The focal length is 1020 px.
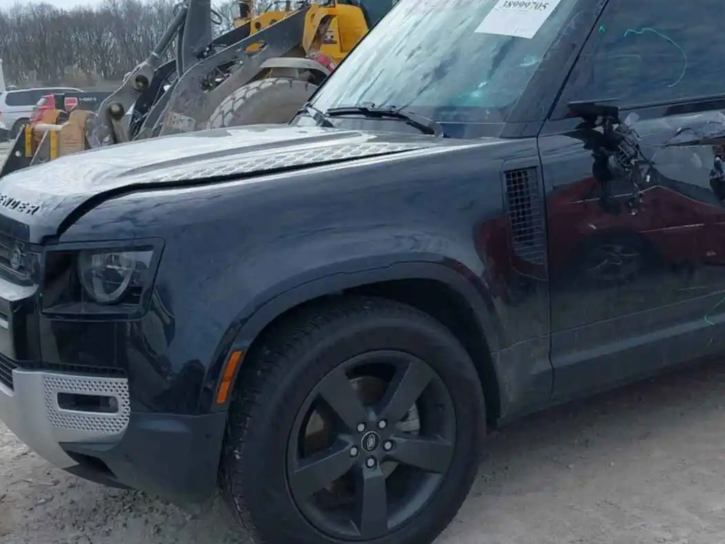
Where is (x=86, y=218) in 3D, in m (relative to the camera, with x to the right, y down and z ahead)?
(-0.80, -0.16, 3.06)

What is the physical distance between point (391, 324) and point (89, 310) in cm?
88

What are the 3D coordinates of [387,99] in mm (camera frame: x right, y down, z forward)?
(103, -695, 4105)

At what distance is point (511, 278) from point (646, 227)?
2.03ft

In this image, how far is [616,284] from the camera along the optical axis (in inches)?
143

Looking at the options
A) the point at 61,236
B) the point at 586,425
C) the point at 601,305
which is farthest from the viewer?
the point at 586,425

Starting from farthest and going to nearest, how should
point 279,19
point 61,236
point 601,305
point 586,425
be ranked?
point 279,19 > point 586,425 > point 601,305 > point 61,236

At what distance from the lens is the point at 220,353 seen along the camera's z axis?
2.95 meters

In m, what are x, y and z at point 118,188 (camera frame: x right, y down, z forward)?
(-0.73, -0.25, 3.16)

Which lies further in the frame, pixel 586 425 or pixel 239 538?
pixel 586 425

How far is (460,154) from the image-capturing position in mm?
3402

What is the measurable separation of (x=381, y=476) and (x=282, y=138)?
1.38 m

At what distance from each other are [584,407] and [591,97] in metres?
1.61

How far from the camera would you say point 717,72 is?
12.9ft

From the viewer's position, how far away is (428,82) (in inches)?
157

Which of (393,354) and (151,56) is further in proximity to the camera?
(151,56)

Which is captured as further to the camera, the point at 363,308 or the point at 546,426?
the point at 546,426

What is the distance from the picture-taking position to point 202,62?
9.70 meters

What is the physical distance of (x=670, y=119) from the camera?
3773 millimetres

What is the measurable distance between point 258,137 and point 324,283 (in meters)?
1.14

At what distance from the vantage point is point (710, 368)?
16.6ft

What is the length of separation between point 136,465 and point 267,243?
74 centimetres

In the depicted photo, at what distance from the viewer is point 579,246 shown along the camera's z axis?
3546 millimetres
